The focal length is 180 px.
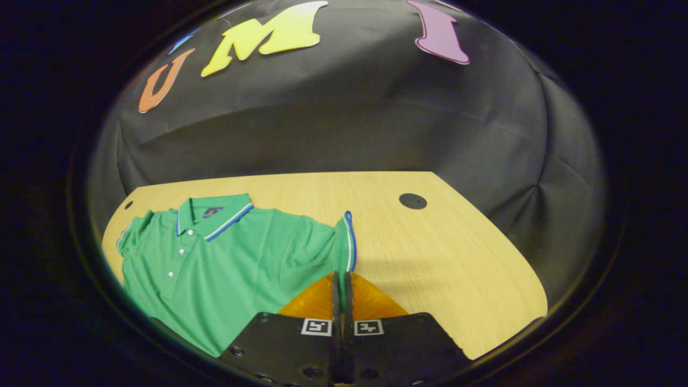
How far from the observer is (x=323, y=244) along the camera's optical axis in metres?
0.203

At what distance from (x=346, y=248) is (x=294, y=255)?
0.204ft

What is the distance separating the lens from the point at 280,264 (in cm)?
16.9

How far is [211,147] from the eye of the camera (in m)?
0.332

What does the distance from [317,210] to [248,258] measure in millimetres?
140

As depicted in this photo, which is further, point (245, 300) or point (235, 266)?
point (235, 266)

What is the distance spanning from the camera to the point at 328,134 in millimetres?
357

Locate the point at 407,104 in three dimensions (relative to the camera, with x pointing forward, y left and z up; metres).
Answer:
(0.312, -0.137, 0.238)

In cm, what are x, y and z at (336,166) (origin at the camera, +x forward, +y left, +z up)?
(41.5, 2.2, 8.7)

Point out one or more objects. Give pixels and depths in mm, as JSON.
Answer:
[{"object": "green polo shirt", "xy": [226, 258], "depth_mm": 161}]

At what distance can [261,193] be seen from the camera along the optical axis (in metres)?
0.313

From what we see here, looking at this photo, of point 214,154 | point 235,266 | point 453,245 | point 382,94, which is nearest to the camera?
point 235,266

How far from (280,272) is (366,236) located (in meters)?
0.125

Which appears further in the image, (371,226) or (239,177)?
(239,177)

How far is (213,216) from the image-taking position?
220mm

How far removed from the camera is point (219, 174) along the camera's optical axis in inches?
15.29

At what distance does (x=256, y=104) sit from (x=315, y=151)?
19.2cm

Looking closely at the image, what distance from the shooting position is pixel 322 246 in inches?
7.87
